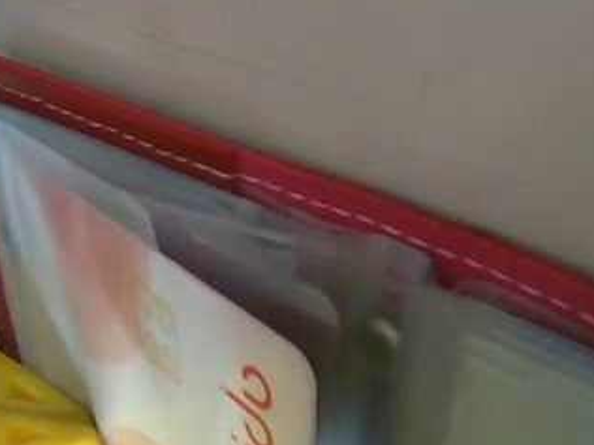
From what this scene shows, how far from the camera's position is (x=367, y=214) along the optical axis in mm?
75

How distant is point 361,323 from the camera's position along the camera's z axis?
0.251ft

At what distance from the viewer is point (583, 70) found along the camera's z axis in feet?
0.195

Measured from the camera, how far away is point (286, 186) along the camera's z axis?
0.264ft

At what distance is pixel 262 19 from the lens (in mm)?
77

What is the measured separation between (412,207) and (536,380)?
0.020 m

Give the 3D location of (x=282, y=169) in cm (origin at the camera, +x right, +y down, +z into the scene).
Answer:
(-0.2, -0.5, 8.0)

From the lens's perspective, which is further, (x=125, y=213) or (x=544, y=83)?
(x=125, y=213)

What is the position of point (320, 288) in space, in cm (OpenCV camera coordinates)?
(0.2, 0.7, 7.8)

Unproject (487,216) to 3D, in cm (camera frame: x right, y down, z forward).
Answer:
(1.7, 0.0, 6.9)

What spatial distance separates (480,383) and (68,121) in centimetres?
6.1

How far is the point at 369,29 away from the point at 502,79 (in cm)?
1.3

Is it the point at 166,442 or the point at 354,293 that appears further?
the point at 166,442

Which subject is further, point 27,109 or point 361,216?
point 27,109

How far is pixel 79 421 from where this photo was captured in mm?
115

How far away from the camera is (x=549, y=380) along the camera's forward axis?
68mm

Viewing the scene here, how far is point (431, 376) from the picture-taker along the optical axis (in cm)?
7.4

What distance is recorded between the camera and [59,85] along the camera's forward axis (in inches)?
3.88
